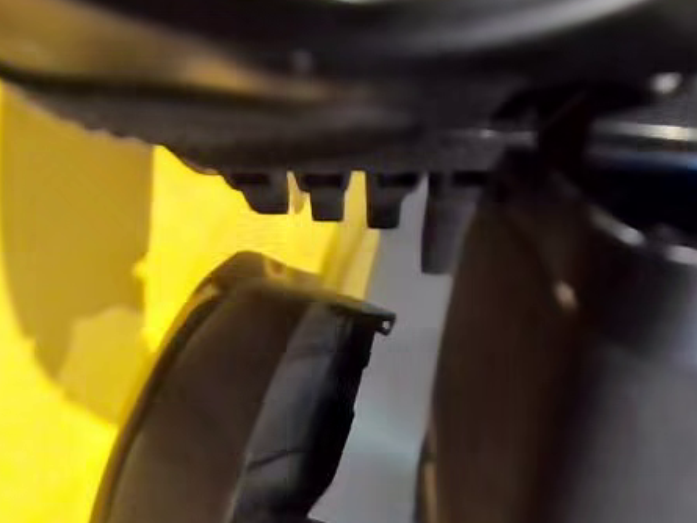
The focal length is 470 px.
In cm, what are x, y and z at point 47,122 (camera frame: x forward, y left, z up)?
(8.8, 5.6, 2.6)

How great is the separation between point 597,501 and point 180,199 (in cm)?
12.3

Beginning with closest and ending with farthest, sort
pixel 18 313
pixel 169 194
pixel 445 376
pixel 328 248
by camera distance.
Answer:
pixel 445 376
pixel 18 313
pixel 169 194
pixel 328 248

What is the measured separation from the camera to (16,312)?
0.10 metres

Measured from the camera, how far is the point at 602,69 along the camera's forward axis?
0.156 feet

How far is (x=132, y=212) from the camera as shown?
118 mm

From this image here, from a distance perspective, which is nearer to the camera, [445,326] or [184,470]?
[445,326]

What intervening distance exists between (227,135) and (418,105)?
2.6 cm

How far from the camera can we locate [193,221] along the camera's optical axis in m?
0.14

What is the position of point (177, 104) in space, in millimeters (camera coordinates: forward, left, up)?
(54, 20, 18)

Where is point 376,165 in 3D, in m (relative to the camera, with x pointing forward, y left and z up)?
(0.072, -0.004, 0.015)

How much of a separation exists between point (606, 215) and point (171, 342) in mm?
137

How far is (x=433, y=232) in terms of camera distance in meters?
0.13

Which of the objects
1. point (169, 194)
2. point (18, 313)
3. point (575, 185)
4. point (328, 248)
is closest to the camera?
point (575, 185)

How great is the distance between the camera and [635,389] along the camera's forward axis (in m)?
0.04

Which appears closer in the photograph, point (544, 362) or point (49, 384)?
point (544, 362)

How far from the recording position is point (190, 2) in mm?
44

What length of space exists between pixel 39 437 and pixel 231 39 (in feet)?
0.36

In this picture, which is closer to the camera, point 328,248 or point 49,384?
point 49,384

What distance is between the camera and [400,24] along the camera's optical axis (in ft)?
0.14

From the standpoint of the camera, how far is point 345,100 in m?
0.05

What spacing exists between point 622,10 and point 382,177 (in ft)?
0.20
